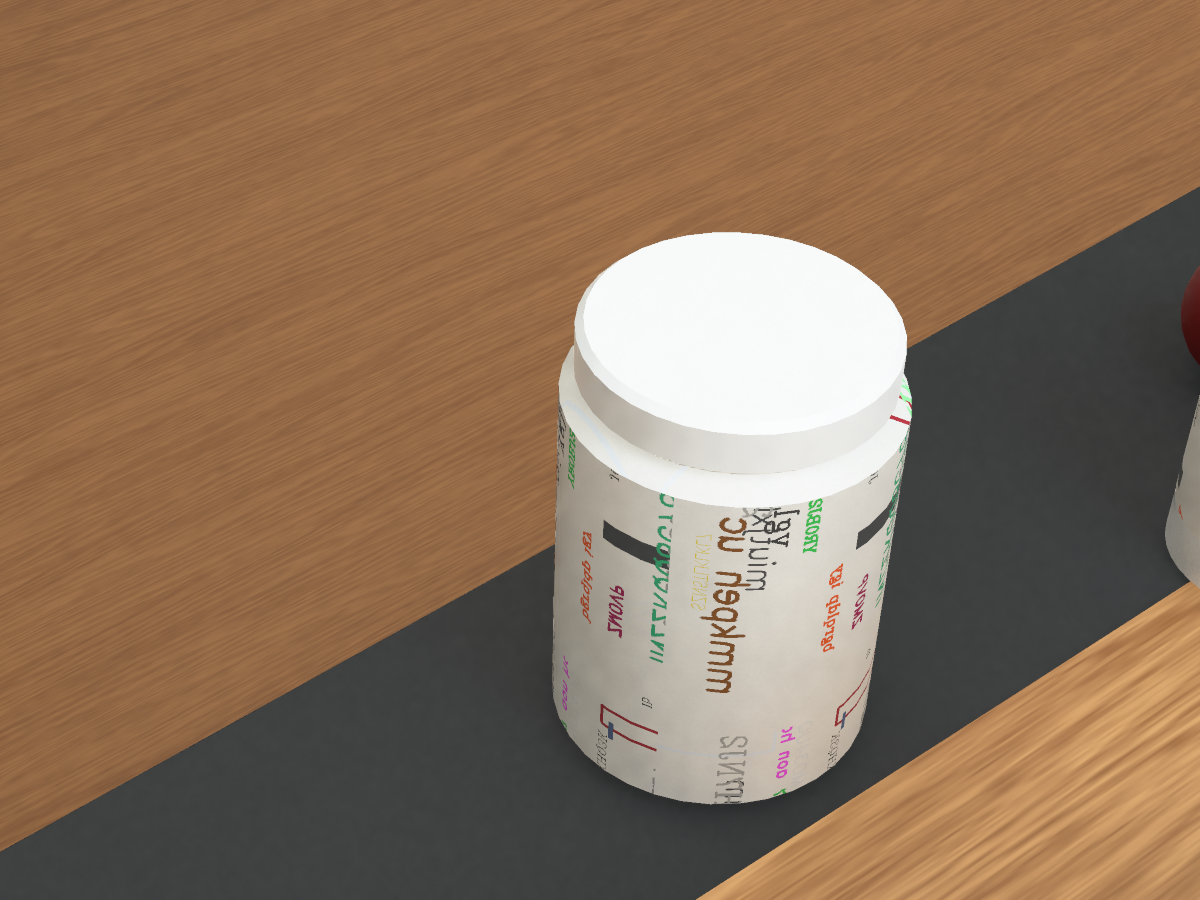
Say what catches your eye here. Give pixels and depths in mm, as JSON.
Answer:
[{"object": "jar", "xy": [725, 513], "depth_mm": 481}]

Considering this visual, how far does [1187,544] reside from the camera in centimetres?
61.4

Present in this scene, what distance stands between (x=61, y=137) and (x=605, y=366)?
4.974 ft

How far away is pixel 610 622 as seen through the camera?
0.517 meters

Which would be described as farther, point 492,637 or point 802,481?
point 492,637

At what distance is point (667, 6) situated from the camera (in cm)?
211.5

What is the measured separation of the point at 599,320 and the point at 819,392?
0.178ft

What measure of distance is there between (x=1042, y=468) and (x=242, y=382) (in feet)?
3.523

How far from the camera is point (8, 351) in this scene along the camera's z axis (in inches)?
65.75

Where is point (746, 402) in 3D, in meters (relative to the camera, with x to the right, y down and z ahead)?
(0.032, -0.010, 0.476)

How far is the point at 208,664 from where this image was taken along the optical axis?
1424mm

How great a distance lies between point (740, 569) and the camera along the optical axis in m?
0.492

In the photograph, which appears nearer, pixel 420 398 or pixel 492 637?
pixel 492 637

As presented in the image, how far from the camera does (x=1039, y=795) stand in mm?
555

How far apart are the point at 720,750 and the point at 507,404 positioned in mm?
1118

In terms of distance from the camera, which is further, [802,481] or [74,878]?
[74,878]

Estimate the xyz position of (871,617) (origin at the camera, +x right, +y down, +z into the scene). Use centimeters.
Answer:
(6.6, 4.1, 53.1)

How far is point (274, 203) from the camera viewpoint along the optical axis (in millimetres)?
1835
